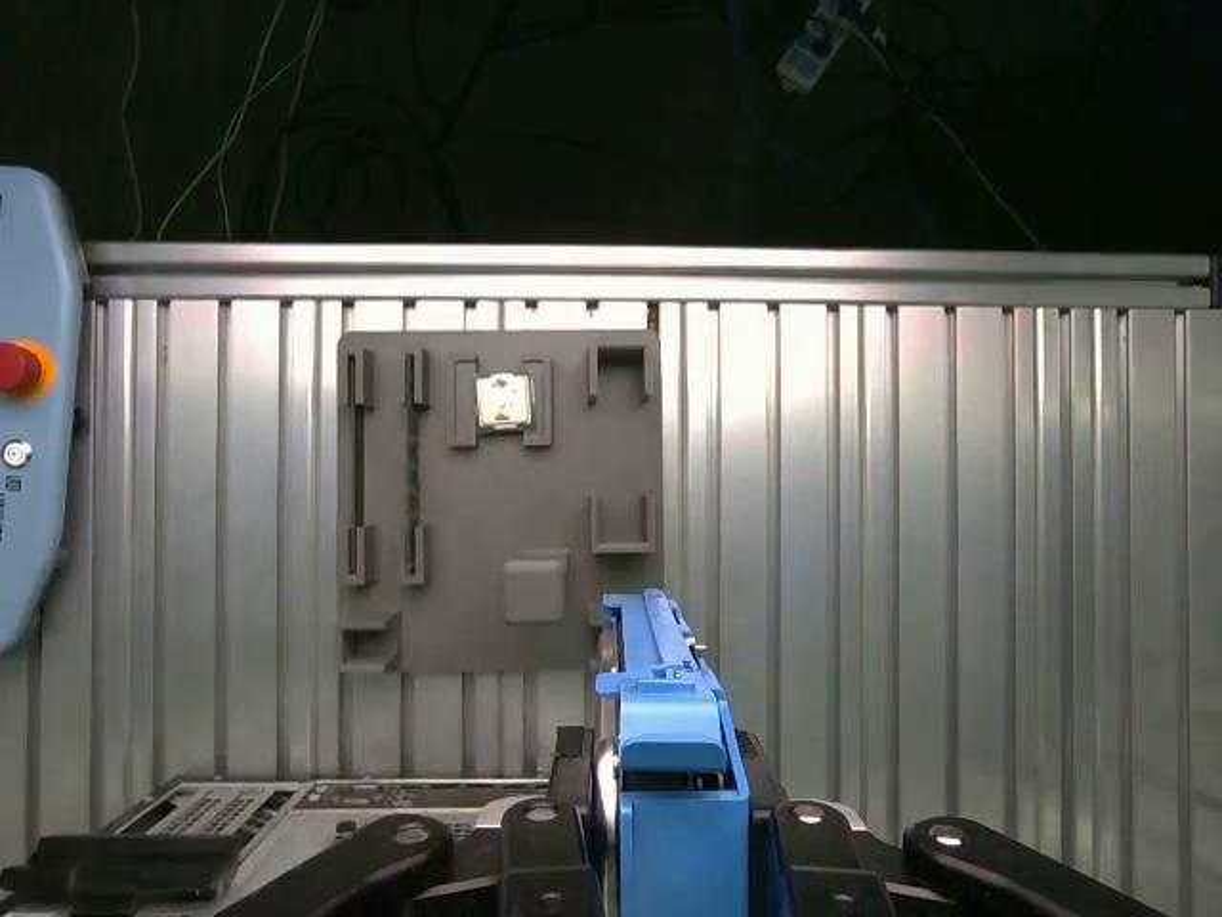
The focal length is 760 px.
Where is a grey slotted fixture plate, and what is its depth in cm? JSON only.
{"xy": [493, 516], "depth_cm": 48.1}
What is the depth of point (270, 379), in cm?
48.8
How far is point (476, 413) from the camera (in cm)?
47.1
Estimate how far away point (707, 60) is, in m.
1.325
